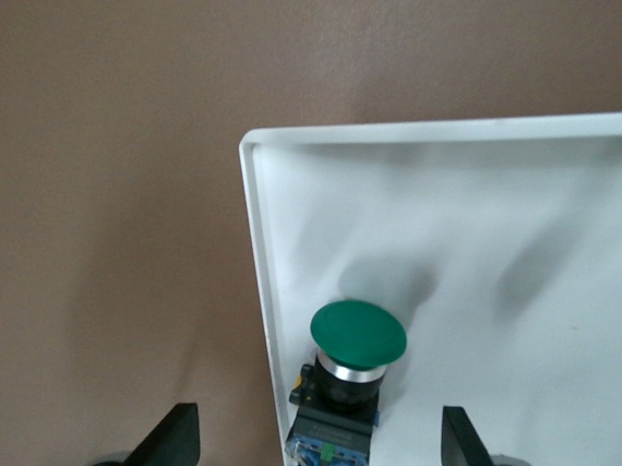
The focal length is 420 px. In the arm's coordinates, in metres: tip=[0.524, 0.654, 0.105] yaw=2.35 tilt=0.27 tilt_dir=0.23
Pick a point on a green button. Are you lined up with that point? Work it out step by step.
Green button: pixel (347, 380)
Where the gripper would land: (333, 384)
Offset right in the image ≈ 0.006 m
Offset up in the image ≈ 0.002 m
Image right, in the arm's axes = (cos(yaw), sin(yaw)) = (cos(2.35), sin(2.35)) = (-0.703, 0.711)
Image up, in the arm's axes = (-sin(yaw), cos(yaw)) = (-0.711, -0.703)
Move = offset right × image right + offset up × image up = 0.006 × (-0.703, 0.711) + 0.002 × (-0.711, -0.703) = (-0.006, 0.003) m
New position = tip + move = (0.524, 0.654) + (-0.006, 0.003) = (0.518, 0.657) m
Length of the move = √((-0.006)² + 0.003²) = 0.007 m
Lined up (within 0.02 m)? 0.007 < 0.02, so yes
